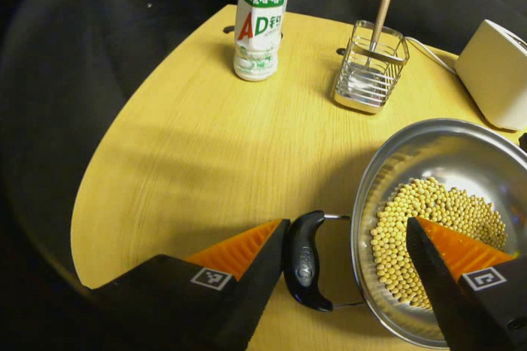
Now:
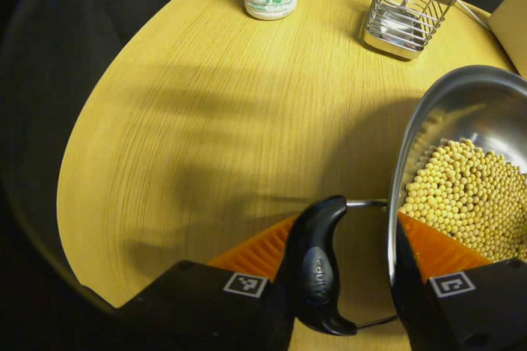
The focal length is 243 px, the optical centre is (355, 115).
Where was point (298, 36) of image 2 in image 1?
[278, 97]
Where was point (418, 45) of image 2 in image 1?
[380, 101]
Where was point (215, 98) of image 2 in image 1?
[213, 152]
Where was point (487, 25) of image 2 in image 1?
[452, 69]
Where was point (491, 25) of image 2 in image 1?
[456, 68]
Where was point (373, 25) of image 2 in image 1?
[341, 86]
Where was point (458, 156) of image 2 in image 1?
[423, 191]
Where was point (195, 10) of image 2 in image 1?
[191, 67]
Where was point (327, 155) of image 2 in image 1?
[304, 197]
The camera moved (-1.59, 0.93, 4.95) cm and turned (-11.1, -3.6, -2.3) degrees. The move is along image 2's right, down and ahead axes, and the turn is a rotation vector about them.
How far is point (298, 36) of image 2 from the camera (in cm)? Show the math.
In image 1: (278, 97)
Lens distortion: too large to triangulate
Depth ≈ 24.4 cm
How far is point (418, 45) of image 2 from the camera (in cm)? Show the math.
In image 1: (380, 101)
Lens distortion: too large to triangulate
Depth ≈ 25.0 cm
